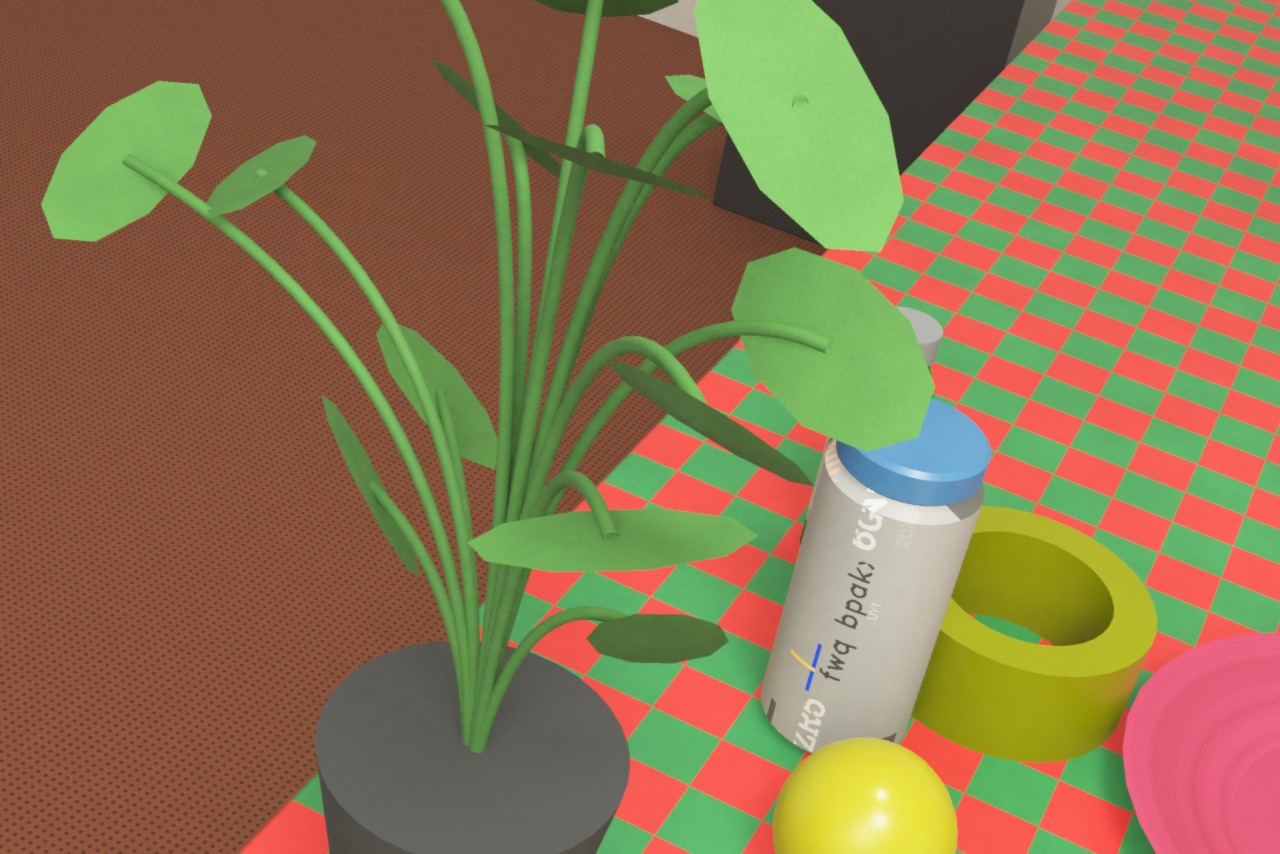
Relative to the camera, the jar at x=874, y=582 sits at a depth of 69 cm.
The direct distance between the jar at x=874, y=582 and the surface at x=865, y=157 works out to 33 cm.
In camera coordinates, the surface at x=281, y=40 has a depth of 306 cm.
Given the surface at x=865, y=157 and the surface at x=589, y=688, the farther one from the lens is the surface at x=589, y=688.
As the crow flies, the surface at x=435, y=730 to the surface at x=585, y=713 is 5 cm.
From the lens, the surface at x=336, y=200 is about 264 cm away.
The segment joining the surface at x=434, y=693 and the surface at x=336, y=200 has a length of 210 cm.
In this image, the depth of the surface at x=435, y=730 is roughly 60 cm.
